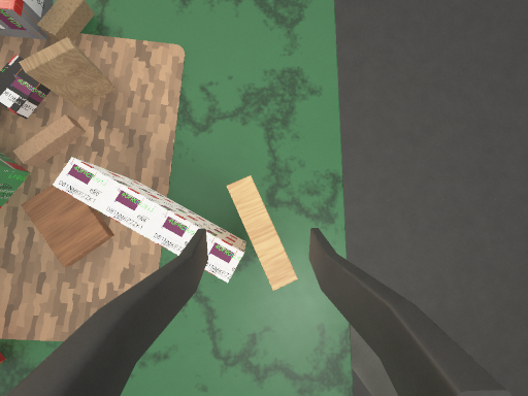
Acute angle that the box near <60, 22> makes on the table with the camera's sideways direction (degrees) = 59
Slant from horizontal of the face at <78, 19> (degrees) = 90
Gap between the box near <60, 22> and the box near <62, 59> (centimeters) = 8.5
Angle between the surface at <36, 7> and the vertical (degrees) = 0
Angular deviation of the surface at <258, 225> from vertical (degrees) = 90
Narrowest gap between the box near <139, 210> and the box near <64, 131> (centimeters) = 11.6
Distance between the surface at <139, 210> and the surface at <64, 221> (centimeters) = 20.4
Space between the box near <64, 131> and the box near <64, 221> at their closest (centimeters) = 4.5
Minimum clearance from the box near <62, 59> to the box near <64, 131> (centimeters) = 1.9
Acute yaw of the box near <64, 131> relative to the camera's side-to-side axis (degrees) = 41
